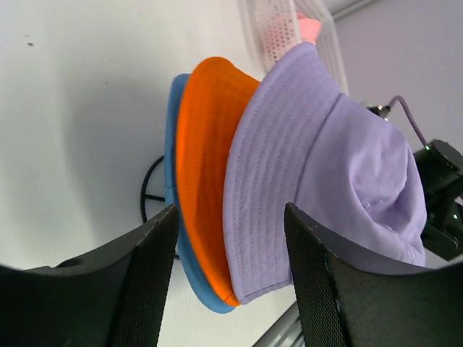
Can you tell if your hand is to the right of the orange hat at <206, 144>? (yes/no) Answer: Yes.
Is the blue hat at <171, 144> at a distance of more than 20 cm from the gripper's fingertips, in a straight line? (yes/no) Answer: No.
